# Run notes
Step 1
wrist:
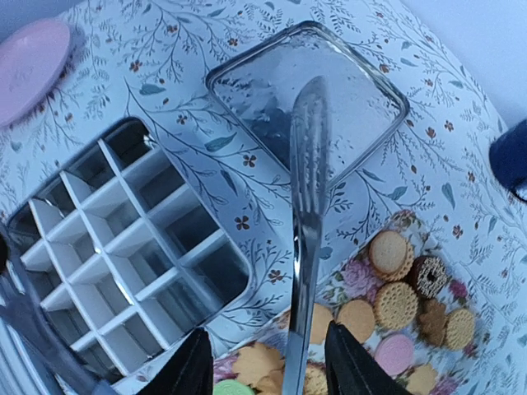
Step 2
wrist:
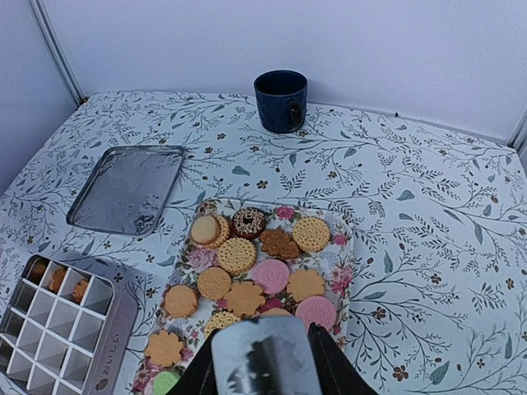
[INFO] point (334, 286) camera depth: 31 cm
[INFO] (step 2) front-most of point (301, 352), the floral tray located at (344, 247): Point (301, 352)
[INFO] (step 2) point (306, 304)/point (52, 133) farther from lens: Point (52, 133)
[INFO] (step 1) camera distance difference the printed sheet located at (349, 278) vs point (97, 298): 4 cm
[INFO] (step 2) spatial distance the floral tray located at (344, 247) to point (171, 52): 54 cm
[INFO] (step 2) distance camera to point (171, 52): 55 cm
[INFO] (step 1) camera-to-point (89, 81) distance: 29 cm
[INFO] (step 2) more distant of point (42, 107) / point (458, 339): Point (42, 107)
